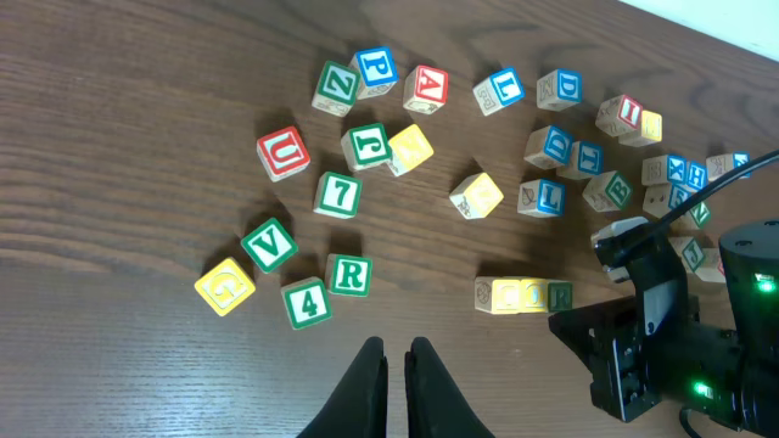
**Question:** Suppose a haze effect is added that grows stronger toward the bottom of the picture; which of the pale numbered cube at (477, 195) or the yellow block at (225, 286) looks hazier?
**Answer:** The yellow block

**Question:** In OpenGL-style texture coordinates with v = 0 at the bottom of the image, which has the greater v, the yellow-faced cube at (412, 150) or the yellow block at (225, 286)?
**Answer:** The yellow-faced cube

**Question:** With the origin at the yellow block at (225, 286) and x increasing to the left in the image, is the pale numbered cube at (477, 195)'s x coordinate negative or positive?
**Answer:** Negative

